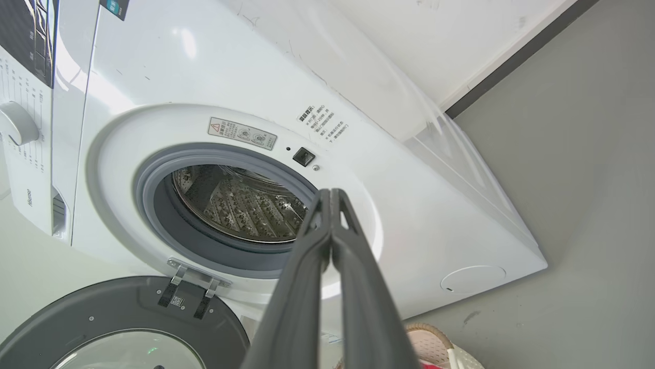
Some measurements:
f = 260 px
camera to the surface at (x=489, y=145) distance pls 71.1 centimetres or so.
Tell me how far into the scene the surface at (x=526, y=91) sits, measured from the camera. Looks like 69.5 centimetres.
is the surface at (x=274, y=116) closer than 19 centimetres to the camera No.
